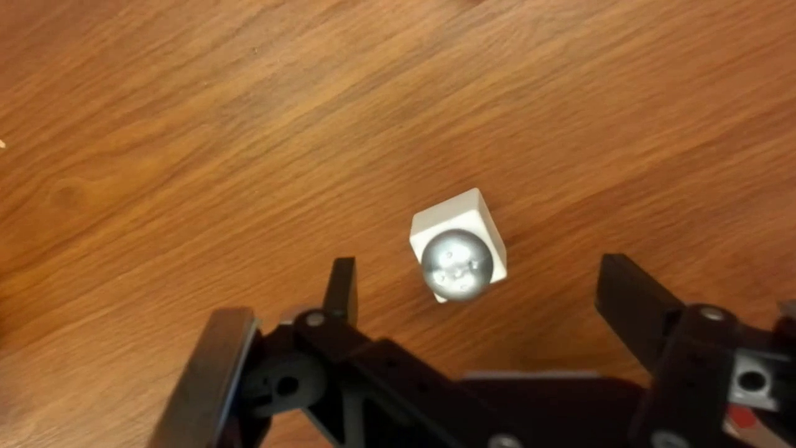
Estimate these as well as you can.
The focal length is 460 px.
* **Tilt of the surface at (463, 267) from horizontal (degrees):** 3
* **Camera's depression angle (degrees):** 77
